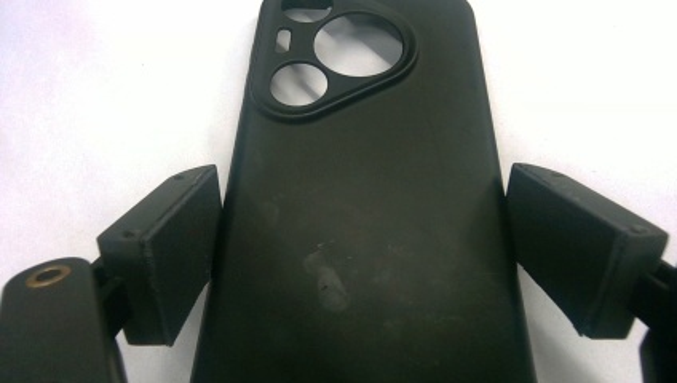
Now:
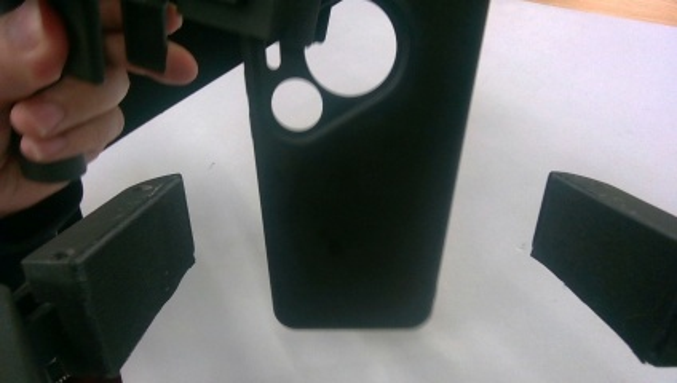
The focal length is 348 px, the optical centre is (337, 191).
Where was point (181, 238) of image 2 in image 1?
on the gripper
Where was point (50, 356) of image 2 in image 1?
on the gripper
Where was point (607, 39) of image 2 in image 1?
out of view
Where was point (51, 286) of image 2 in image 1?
on the gripper
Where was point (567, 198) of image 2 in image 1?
on the gripper
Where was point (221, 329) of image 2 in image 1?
out of view
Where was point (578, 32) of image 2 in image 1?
out of view
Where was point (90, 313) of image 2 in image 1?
on the gripper
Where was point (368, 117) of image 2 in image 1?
moved
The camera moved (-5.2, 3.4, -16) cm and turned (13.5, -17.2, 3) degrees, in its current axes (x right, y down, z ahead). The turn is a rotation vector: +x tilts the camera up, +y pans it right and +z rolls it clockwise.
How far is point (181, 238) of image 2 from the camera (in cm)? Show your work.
Match in image 1: it moves with the camera, so can't triangulate
Estimated depth ~ 8.3 cm
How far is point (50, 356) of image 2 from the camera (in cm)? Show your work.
Match in image 1: it moves with the camera, so can't triangulate
Estimated depth ~ 5.5 cm
